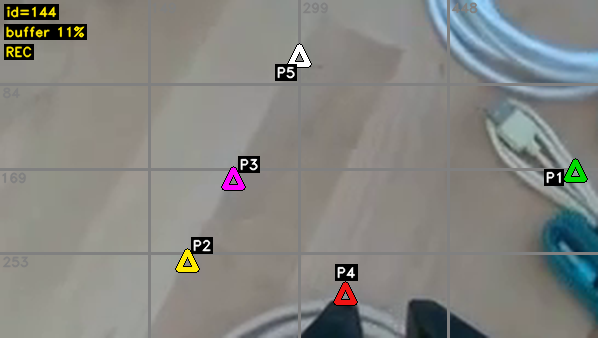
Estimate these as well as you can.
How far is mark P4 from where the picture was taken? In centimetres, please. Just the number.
33.2
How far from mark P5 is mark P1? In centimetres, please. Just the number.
15.1
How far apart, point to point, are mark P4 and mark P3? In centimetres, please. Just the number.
7.7
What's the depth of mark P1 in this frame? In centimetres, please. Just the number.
35.1
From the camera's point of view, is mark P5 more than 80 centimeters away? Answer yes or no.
no
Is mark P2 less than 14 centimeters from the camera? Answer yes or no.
no
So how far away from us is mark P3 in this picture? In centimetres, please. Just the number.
34.7
